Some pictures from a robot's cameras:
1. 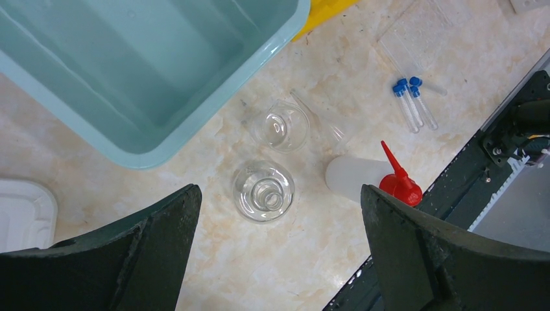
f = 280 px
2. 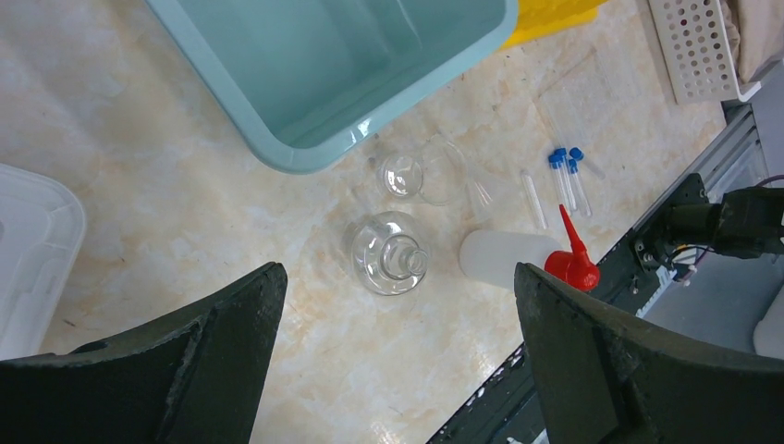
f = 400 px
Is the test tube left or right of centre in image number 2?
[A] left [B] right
B
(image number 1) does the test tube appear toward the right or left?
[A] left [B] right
B
